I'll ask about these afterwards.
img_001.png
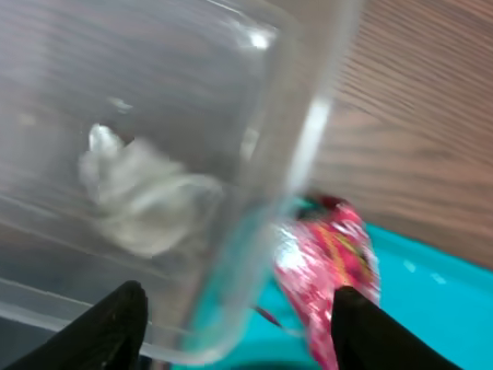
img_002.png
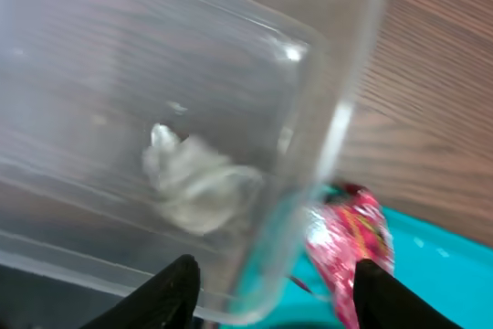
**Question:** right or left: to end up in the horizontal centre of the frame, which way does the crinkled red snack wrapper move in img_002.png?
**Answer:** left

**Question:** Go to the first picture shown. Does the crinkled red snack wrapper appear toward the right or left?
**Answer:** right

